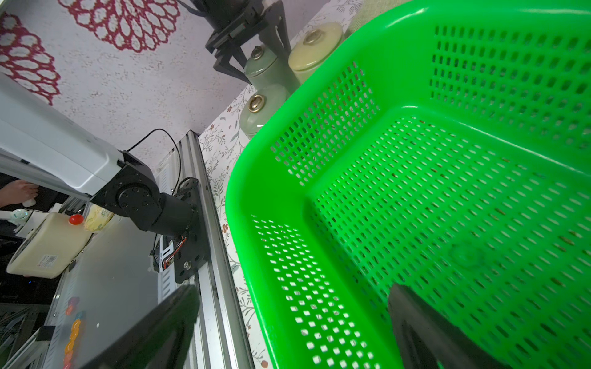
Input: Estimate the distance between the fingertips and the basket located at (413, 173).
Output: 188mm
